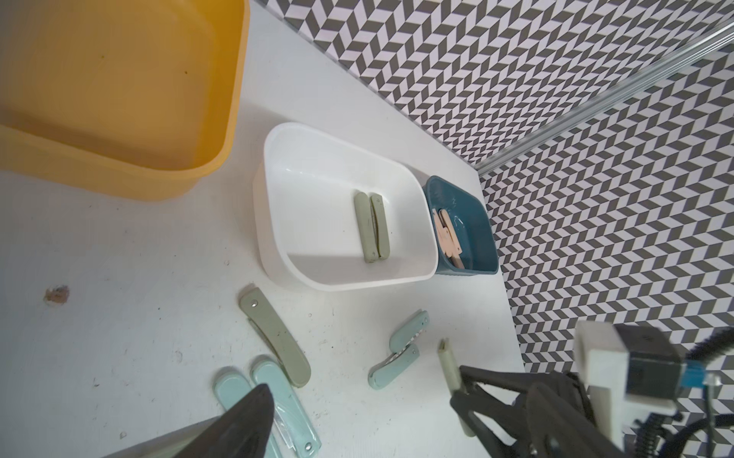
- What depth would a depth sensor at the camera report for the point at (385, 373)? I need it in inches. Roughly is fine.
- 13in
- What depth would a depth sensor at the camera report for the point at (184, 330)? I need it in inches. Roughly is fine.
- 8in
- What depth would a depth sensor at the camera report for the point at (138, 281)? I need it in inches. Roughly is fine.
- 8in
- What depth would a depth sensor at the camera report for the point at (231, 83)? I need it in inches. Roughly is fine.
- 9in
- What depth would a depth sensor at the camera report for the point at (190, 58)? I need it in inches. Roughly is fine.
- 10in
